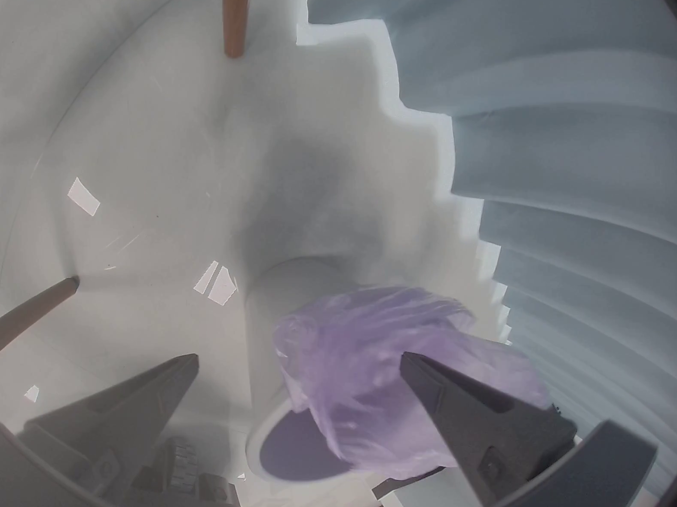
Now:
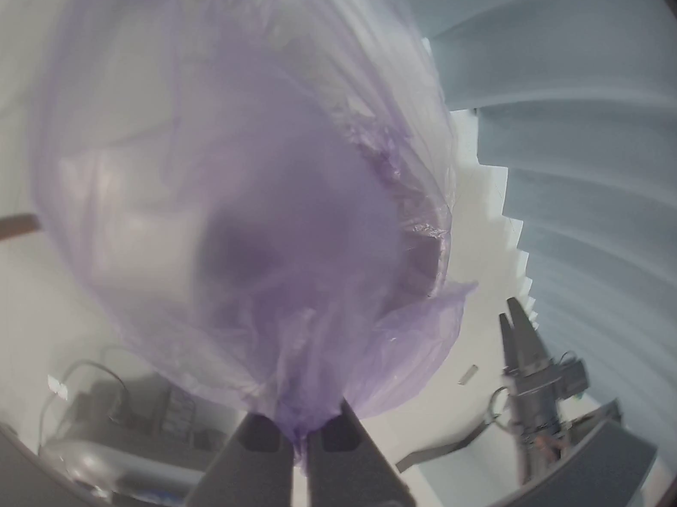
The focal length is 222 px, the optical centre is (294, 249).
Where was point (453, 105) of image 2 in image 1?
[468, 193]
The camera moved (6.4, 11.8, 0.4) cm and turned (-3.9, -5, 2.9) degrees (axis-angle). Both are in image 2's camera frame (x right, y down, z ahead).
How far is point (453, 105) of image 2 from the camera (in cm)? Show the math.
In image 1: (468, 193)
Lens distortion: too large to triangulate
Estimated depth ≈ 31.0 cm
